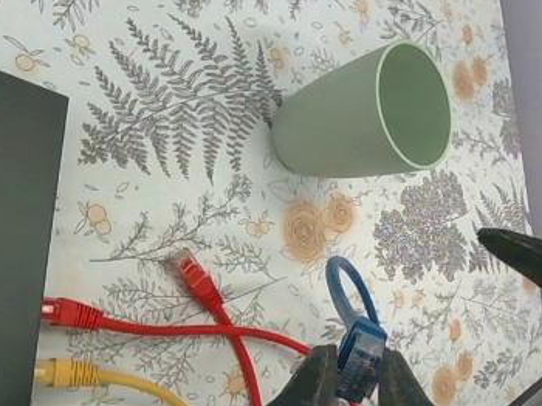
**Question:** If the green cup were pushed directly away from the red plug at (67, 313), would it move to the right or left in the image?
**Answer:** right

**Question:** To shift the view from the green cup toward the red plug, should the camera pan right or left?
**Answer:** left

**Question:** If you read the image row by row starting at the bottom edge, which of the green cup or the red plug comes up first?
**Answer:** the red plug

